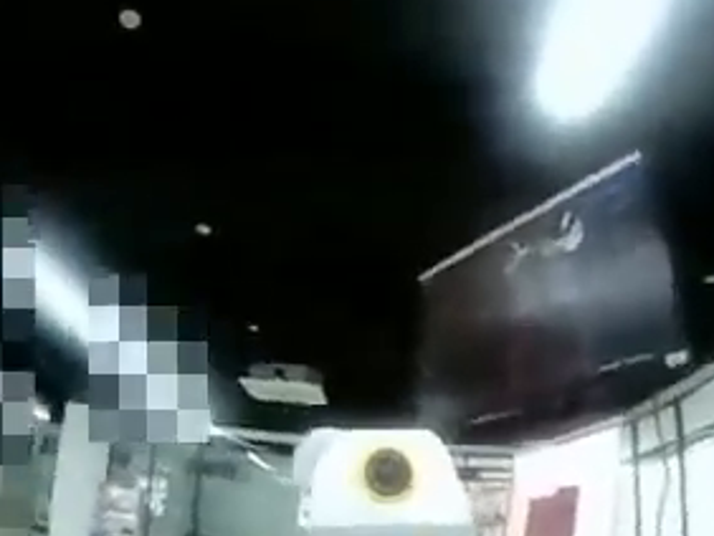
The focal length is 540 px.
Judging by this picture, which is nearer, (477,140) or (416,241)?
(477,140)

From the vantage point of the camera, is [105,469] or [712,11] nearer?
[712,11]

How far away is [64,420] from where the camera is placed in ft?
16.89

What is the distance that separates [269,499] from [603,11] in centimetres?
500.6

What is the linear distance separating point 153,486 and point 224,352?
1766 mm

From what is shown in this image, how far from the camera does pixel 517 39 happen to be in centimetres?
198.7

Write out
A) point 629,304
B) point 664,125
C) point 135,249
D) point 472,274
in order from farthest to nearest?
1. point 135,249
2. point 664,125
3. point 472,274
4. point 629,304

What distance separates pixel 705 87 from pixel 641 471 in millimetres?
4249

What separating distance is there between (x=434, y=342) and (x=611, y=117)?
1.74 metres

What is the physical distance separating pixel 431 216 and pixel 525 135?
0.76 meters

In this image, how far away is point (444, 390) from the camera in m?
1.04

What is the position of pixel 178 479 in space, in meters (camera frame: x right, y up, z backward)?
(-1.911, -2.106, -5.023)

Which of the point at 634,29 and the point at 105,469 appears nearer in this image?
the point at 634,29

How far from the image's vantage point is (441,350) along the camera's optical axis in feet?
3.54

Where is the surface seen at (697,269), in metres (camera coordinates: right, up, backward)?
(2.177, 0.044, -2.959)

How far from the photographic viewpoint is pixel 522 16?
1.89 m

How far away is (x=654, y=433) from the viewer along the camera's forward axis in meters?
4.73

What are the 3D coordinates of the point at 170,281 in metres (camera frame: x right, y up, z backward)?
(-1.374, -0.075, -3.782)

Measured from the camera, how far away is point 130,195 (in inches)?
119.73

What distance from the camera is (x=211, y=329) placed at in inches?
169.69

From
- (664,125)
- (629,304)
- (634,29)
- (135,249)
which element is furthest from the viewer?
(135,249)

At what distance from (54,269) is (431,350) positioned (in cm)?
371.1

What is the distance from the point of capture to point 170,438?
17.198 ft
